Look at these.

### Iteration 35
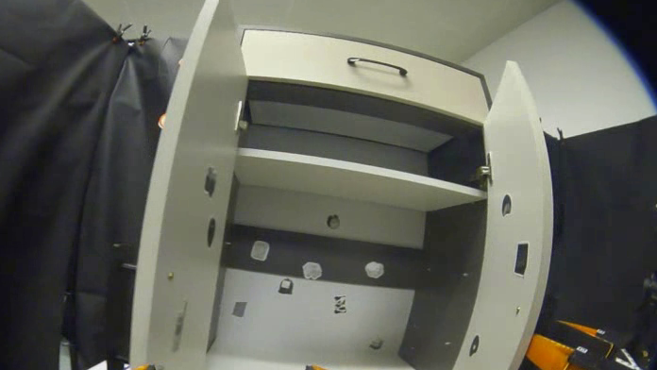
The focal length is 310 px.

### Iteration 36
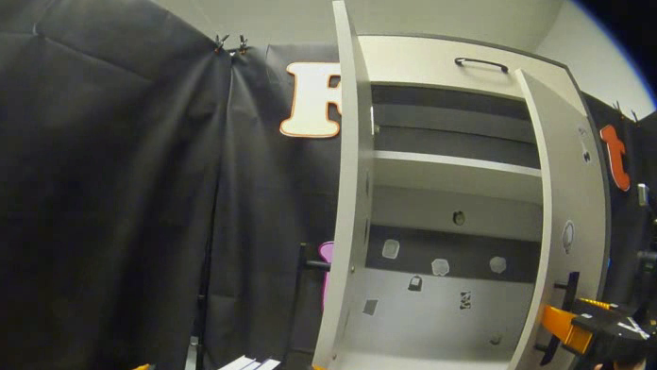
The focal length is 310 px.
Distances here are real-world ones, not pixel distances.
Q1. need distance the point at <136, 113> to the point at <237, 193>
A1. 38.7 cm

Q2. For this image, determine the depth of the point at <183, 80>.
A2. 68.0 cm

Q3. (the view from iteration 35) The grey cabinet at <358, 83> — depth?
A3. 52.6 cm

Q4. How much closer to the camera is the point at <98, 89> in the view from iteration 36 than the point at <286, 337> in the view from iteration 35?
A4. 20.3 cm

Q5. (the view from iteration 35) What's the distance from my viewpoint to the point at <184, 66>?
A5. 21.0 cm

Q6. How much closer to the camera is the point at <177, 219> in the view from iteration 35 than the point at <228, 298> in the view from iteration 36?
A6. 55.3 cm

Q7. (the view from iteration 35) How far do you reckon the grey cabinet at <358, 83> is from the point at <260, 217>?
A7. 40.5 cm

